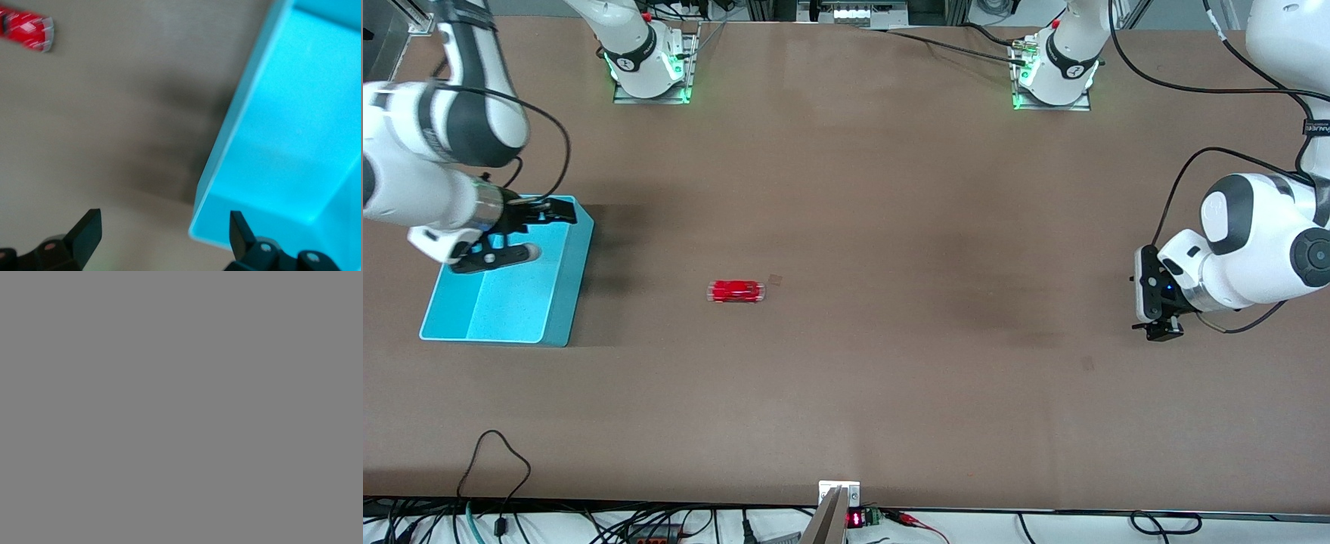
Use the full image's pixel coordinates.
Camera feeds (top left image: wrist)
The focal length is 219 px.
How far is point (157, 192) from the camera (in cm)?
38.6
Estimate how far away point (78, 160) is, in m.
0.373
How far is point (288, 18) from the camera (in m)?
0.272
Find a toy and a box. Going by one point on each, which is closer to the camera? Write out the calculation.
Toy: pixel (28, 29), depth ≈ 29.0 cm
Box: pixel (293, 141), depth ≈ 33.2 cm
Compare the depths: 29.0 < 33.2
Closer: toy
